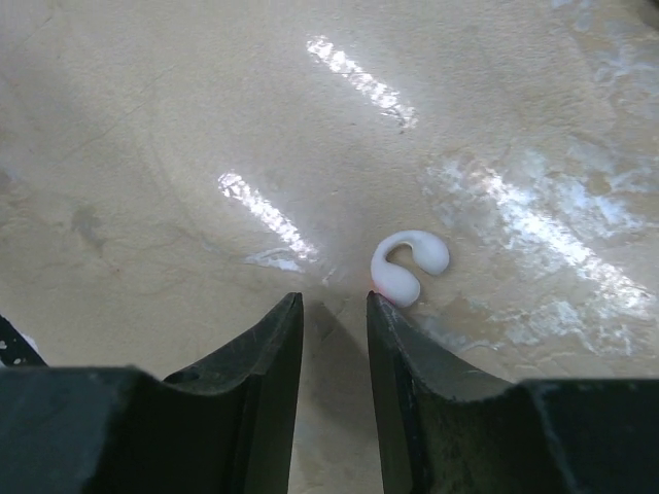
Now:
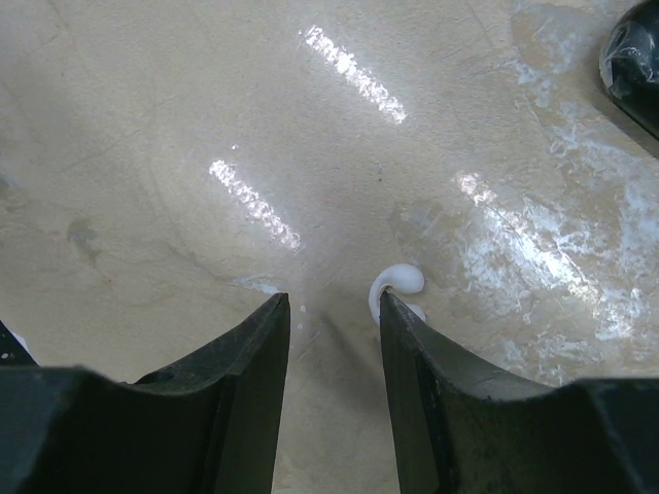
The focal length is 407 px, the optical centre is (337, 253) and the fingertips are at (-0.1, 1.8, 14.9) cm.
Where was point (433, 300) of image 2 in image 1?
[471, 261]
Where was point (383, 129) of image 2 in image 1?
[401, 76]
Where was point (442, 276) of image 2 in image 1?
[479, 233]
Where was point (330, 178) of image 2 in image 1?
[346, 136]
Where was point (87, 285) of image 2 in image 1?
[94, 277]
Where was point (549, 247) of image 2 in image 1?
[601, 190]
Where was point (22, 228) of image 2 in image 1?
[25, 223]
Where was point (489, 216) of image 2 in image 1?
[528, 161]
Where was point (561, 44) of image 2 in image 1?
out of view
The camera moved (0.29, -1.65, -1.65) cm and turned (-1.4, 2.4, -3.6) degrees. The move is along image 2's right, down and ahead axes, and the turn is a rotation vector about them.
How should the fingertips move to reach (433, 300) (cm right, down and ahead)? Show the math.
Same point in image 1: (471, 261)
Lens distortion: small
With the camera's turn undone = (471, 261) rotated by (1.4, -2.4, 3.6) degrees = (452, 259)
Parallax in y = 259 - 300 = -41 px
Pixels from centre = 259 - 253 = 6 px
Depth = (focal length * move down - pixels from centre * move ahead) / parallax = (407 * (-1.65) - 6 * (-1.65)) / (-41) = (-671.55 - (-9.9)) / (-41) = -661.65 / (-41) = 16.1 cm
Right of the camera = (x - centre x) * depth / focal length = (433 - 337) * 16.1 / 407 = 3.8 cm
Down from the camera = (y - centre y) * depth / focal length = (300 - 253) * 16.1 / 407 = 1.9 cm
From the fingertips = (right, down, depth) - fingertips = (3.8, 1.9, 16.1) - (-0.1, 1.8, 14.9) = (3.9, 0.1, 1.2) cm
Between the fingers? maybe
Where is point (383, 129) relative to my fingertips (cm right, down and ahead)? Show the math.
Same point in image 1: (401, 76)
Lens distortion: small
With the camera's turn undone = (401, 76) rotated by (1.4, -2.4, 3.6) degrees = (396, 69)
Parallax in y = 69 - 129 = -60 px
Pixels from centre = 69 - 253 = -184 px
Depth = (focal length * move down - pixels from centre * move ahead) / parallax = (407 * (-1.65) - (-184) * (-1.65)) / (-60) = (-671.55 - 303.6) / (-60) = -975.15 / (-60) = 16.3 cm
Right of the camera = (x - centre x) * depth / focal length = (383 - 337) * 16.3 / 407 = 1.8 cm
Down from the camera = (y - centre y) * depth / focal length = (129 - 253) * 16.3 / 407 = -5.0 cm
From the fingertips = (right, down, depth) - fingertips = (1.8, -5.0, 16.3) - (-0.1, 1.8, 14.9) = (1.9, -6.8, 1.4) cm
Between the fingers? no
